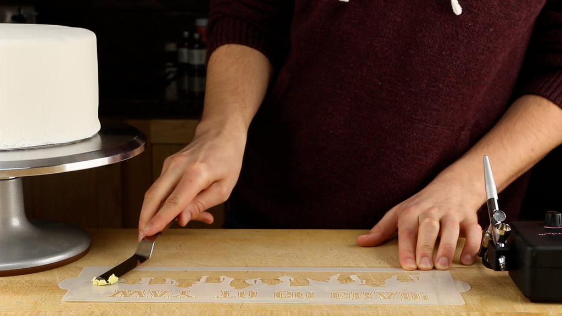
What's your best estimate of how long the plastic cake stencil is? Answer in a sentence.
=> It's 491 millimeters long.
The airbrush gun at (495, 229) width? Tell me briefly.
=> 32 millimeters
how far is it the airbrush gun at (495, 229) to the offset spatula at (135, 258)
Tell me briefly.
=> Roughly 450 millimeters in a straight line.
